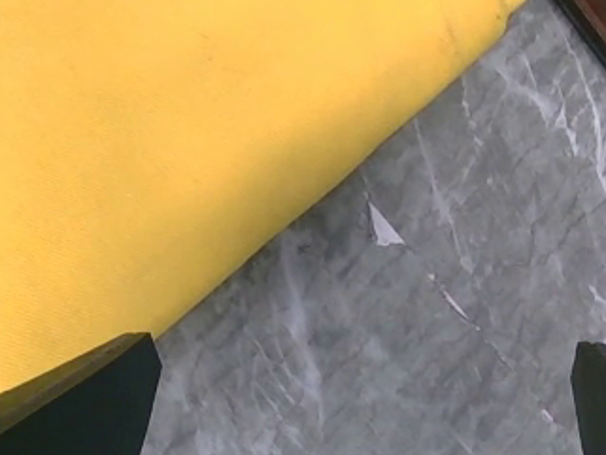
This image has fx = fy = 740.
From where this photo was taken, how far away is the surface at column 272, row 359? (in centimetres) approx. 28.8 centimetres
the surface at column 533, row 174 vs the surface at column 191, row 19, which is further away the surface at column 533, row 174
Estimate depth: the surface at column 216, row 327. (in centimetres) approx. 28.6 centimetres
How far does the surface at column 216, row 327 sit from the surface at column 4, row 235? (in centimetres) approx. 8.1 centimetres
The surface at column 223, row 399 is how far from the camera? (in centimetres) approx. 28.3 centimetres
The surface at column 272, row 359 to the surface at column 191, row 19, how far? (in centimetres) approx. 12.8 centimetres
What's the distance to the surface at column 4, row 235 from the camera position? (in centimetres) approx. 24.7 centimetres
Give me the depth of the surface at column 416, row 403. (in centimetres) approx. 29.5 centimetres
